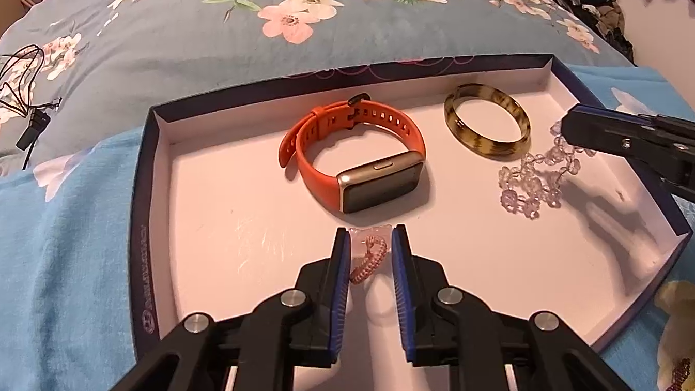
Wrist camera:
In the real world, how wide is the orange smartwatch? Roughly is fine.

65 mm.

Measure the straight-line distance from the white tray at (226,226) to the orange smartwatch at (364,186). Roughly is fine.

70 mm.

